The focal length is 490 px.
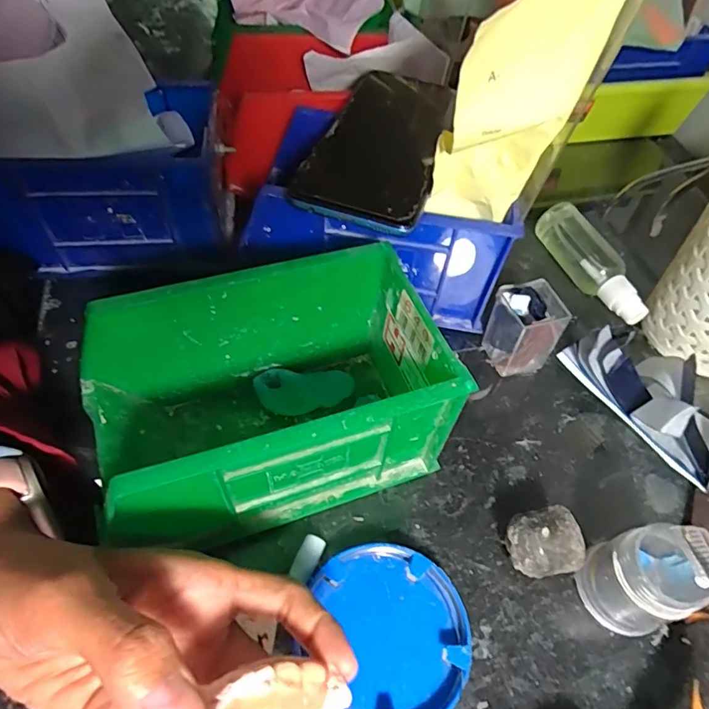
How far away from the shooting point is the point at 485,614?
0.784 ft

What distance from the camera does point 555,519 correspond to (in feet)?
0.781

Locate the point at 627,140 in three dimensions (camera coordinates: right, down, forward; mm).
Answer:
(282, -220, 520)

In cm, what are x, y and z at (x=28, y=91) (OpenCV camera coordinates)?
(-18.4, -14.8, 29.3)

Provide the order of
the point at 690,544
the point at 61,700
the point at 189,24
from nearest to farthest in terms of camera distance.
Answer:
the point at 61,700
the point at 690,544
the point at 189,24

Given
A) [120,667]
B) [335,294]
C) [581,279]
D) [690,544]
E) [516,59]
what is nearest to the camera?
[120,667]

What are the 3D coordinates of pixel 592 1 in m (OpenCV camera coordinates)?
(0.097, -0.143, 0.209)

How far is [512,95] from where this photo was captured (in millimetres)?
230

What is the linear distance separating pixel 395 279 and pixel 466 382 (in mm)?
72

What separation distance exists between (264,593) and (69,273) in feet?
0.928

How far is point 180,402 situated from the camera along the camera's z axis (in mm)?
294

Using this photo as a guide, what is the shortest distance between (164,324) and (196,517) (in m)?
0.094

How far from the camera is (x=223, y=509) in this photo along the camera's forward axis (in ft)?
0.759

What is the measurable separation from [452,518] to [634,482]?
0.377 ft

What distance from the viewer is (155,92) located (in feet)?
1.162

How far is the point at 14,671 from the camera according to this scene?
6.57 inches

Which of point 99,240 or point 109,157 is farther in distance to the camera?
point 99,240

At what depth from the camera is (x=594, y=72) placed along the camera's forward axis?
0.231 meters

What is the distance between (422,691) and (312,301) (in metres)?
0.197

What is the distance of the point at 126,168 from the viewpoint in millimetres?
302

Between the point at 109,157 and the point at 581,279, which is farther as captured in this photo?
the point at 581,279

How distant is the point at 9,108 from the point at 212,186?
117 mm

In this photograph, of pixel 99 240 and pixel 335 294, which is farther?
pixel 99 240
